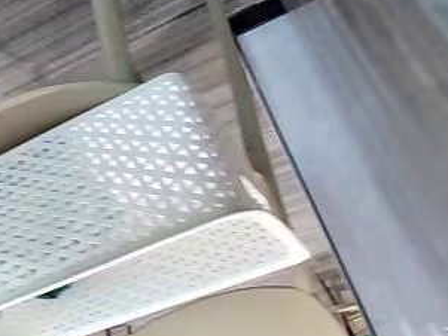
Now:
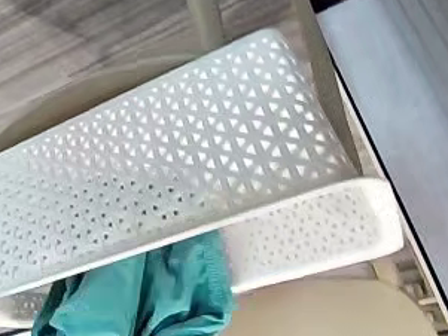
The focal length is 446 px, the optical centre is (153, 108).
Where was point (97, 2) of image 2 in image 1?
[27, 21]
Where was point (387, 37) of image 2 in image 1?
[305, 56]
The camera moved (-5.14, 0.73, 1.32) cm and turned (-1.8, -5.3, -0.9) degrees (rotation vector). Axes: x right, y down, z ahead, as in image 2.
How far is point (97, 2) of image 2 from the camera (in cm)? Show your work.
Same point in image 1: (27, 21)
Lens distortion: small
Without the rotation = (27, 21) rotated by (1.8, 5.3, 0.9) degrees = (71, 7)
Parallax in x = 71 - 97 = -26 px
Pixels from centre = 71 - 153 = -82 px
Depth = (focal length · move right - pixels from centre · move ahead) / parallax = (446 · (-5.14) - (-82) · 1.32) / (-26) = (-2292.44 - (-108.24)) / (-26) = -2184.2 / (-26) = 84.0 cm
